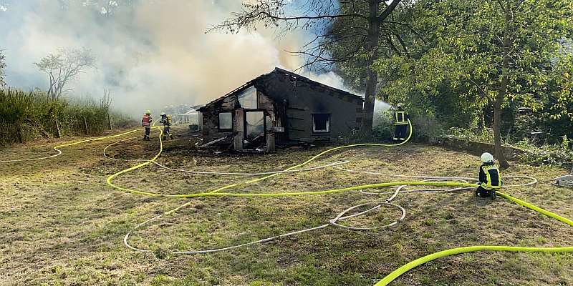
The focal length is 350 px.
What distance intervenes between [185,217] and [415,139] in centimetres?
1107

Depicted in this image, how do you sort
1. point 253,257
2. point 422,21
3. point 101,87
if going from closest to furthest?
point 253,257, point 422,21, point 101,87

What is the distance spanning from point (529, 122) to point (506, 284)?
50.6 ft

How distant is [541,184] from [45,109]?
18804 mm

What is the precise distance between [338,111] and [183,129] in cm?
1178

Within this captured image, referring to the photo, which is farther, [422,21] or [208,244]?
[422,21]

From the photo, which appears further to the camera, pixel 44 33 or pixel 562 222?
pixel 44 33

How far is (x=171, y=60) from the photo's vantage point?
36438mm

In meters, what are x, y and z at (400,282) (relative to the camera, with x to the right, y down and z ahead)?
(1.14, 1.41, 3.48)

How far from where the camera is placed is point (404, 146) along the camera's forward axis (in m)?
13.2

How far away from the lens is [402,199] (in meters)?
6.35

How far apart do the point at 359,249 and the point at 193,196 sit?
4109mm

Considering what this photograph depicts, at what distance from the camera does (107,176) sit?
948 centimetres

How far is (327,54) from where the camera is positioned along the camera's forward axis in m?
16.1

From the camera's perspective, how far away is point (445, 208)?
18.8ft

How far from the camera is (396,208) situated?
592 cm

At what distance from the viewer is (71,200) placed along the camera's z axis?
7.16m

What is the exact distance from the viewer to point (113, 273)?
3975mm

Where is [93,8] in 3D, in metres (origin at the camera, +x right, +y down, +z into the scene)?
(-26.70, -18.68, 47.88)

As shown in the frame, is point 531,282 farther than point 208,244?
No

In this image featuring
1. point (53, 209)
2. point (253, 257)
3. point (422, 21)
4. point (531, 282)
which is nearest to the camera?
point (531, 282)

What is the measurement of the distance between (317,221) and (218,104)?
1046cm

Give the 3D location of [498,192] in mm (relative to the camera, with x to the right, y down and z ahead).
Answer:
(3766, 883, 6137)
